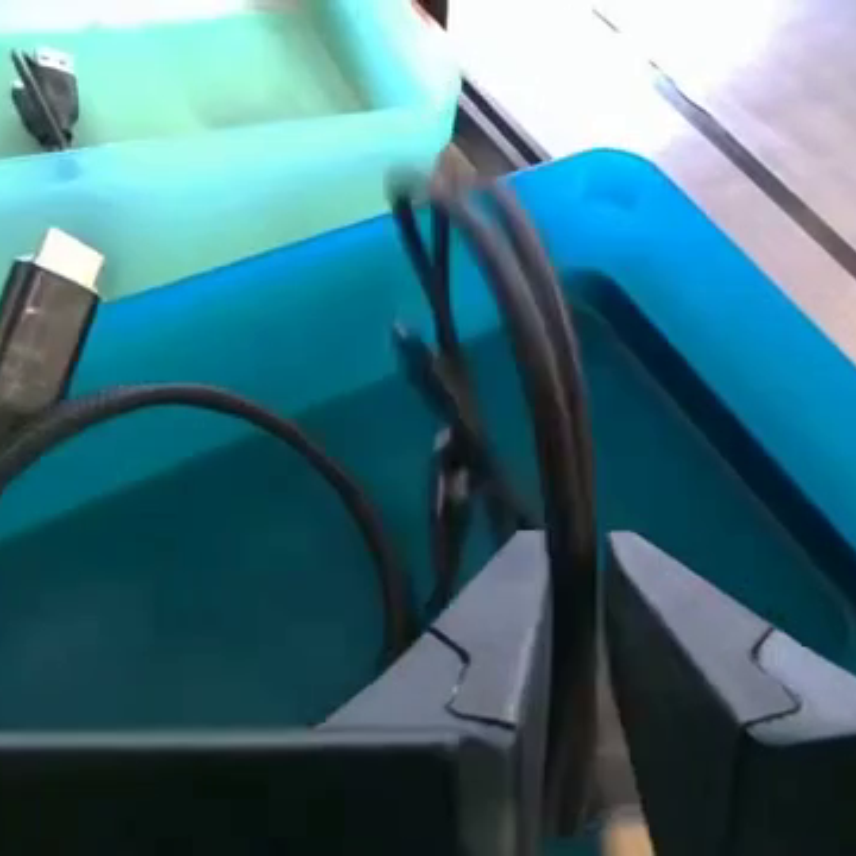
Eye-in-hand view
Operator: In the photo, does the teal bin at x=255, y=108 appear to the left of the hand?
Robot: Yes
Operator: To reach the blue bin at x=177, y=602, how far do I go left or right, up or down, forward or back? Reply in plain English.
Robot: Seen from the gripper's frame, the fingertips reach the blue bin at x=177, y=602 by moving 0.106 metres left, 0.068 metres down and 0.092 metres forward.
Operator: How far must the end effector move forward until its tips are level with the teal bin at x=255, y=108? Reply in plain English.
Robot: Looking down the gripper's axis, the fingertips are behind the teal bin at x=255, y=108 by 0.272 metres.
